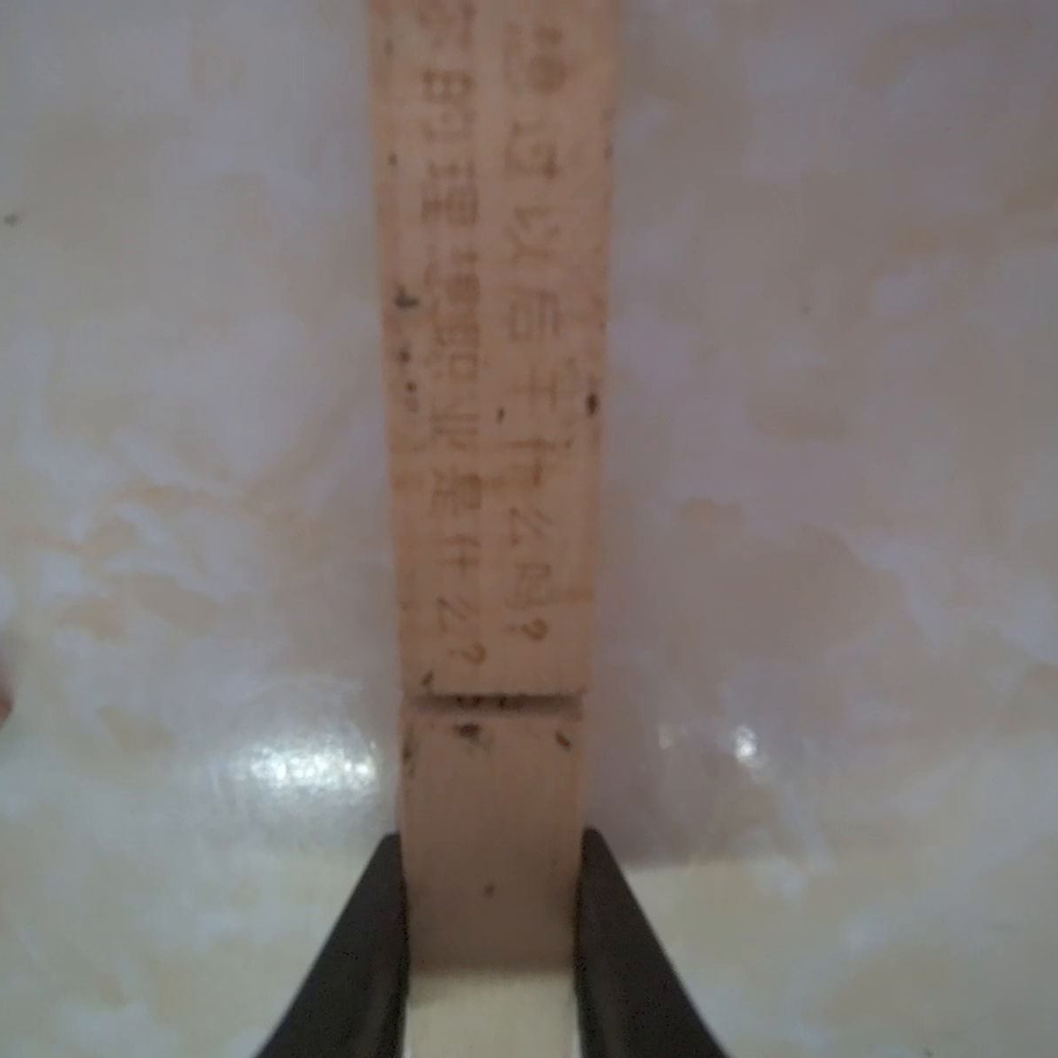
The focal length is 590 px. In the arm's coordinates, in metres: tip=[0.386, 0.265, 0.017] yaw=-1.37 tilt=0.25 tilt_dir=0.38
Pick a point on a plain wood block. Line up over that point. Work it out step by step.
Plain wood block: at (489, 779)
Where the gripper would land: (485, 868)
Error right in the image ≈ 0.001 m
Error up in the image ≈ 0.023 m
Image right, in the arm's axes = (cos(yaw), sin(yaw)) = (cos(-1.37), sin(-1.37)) = (0.199, -0.980)
Image up, in the arm's axes = (-sin(yaw), cos(yaw)) = (0.980, 0.199)
Move = error right × image right + error up × image up = 0.001 × (0.199, -0.980) + 0.023 × (0.980, 0.199) = (0.023, 0.004) m
New position = tip + move = (0.386, 0.265) + (0.023, 0.004) = (0.409, 0.269) m
Distance to move = √(0.023² + 0.004²) = 0.023 m
Lined up before the move (within 0.02 m)? 0.023 ≥ 0.02, so no
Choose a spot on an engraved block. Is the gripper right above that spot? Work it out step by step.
Engraved block: at (495, 367)
Where the gripper would land: (485, 868)
Error right in the image ≈ 0.001 m
Error up in the image ≈ 0.072 m
Image right, in the arm's axes = (cos(yaw), sin(yaw)) = (cos(-1.37), sin(-1.37)) = (0.199, -0.980)
Image up, in the arm's axes = (-sin(yaw), cos(yaw)) = (0.980, 0.199)
Move = error right × image right + error up × image up = 0.001 × (0.199, -0.980) + 0.072 × (0.980, 0.199) = (0.071, 0.013) m
New position = tip + move = (0.386, 0.265) + (0.071, 0.013) = (0.457, 0.278) m
Distance to move = √(0.071² + 0.013²) = 0.072 m
Lined up (within 0.02 m)? 0.072 ≥ 0.02, so no
